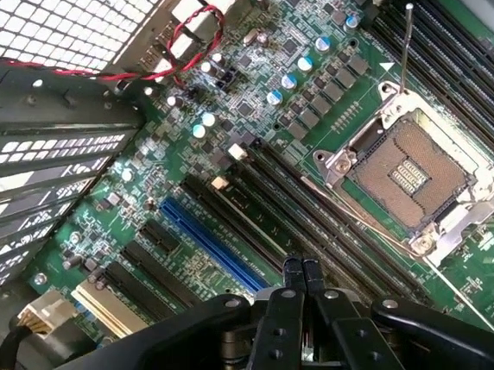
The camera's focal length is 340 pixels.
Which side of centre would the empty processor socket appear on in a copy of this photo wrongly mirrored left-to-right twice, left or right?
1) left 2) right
2) right
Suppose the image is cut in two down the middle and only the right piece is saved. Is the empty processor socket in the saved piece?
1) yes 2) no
1) yes
